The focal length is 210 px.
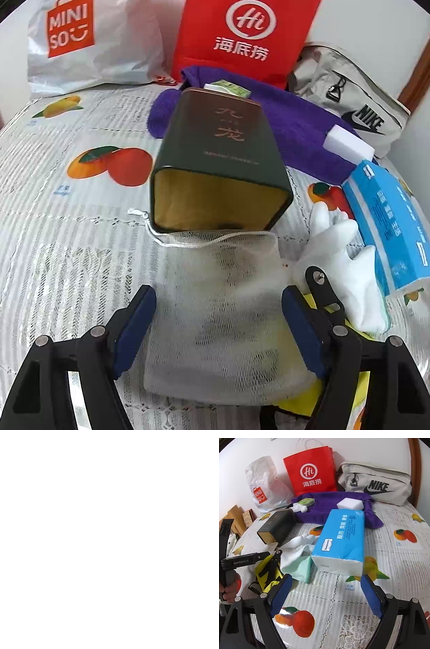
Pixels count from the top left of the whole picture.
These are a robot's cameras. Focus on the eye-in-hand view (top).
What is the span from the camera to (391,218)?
0.160m

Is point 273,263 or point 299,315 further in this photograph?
point 273,263

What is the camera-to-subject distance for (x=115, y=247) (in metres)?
0.130

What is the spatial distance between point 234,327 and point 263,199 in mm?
77

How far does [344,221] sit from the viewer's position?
151 millimetres

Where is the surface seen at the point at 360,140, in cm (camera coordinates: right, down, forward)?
(23.3, -12.8, 26.8)

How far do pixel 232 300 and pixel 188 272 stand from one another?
3.4 cm

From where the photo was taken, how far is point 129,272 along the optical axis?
12.3cm

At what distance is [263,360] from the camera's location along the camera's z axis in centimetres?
9.6

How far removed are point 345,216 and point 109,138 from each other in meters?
0.271

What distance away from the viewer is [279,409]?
3.33 inches

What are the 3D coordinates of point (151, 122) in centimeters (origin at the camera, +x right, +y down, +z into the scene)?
(-6.6, -9.8, 20.0)

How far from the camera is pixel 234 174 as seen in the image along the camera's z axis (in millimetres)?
105

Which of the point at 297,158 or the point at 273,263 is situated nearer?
the point at 273,263

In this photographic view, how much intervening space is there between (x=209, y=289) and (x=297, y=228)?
101 mm

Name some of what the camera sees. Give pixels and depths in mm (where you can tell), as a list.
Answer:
- stiff red paper bag (244,32)
- rigid dark green box (223,150): 115 mm
- Miniso bag (93,46)
- desk (34,208)
- white mesh drawstring pouch (220,304)
- pale fabric Nike bag (354,98): 322 mm

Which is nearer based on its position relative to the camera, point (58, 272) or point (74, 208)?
point (58, 272)

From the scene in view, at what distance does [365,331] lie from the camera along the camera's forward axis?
0.102 m
